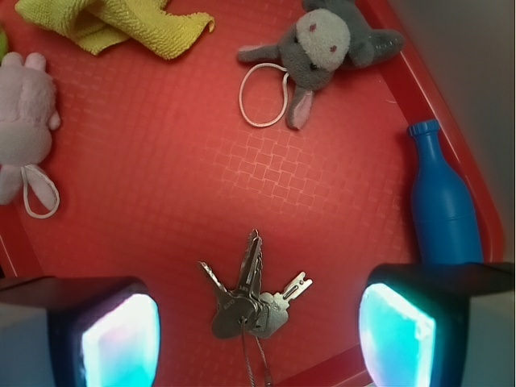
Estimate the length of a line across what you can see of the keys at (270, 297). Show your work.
True size ≈ 6.9 cm
Edges: (216, 337), (305, 272)
Size in pixels = sqrt((305 - 216)^2 + (337 - 272)^2) = 110 px
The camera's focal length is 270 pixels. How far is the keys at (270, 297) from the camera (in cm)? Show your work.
Distance from the camera = focal length * true size / size in pixels = 270 * 6.9 / 110 = 16.9 cm
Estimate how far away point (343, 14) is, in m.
0.138
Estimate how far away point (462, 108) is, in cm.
16.2
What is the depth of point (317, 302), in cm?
16.9
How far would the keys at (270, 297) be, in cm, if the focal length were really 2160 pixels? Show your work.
Distance from the camera = focal length * true size / size in pixels = 2160 * 6.9 / 110 = 135.5 cm
